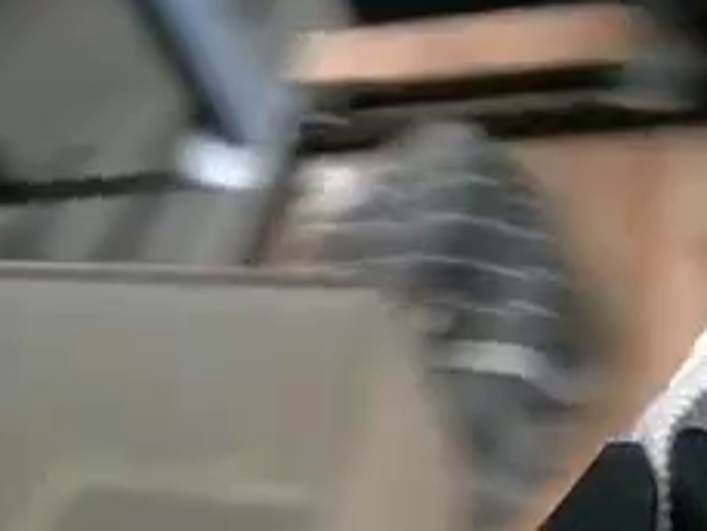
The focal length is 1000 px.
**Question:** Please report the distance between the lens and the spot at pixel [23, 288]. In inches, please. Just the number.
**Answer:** 22.6

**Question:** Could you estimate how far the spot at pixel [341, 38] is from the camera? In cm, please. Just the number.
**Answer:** 103.7

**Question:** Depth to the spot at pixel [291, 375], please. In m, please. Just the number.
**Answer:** 0.546

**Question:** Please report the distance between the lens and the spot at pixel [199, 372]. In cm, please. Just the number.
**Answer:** 57.2

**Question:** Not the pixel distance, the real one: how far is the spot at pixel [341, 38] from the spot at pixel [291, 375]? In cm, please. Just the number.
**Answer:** 56.7

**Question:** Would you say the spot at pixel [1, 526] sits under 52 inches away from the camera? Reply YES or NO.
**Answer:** YES

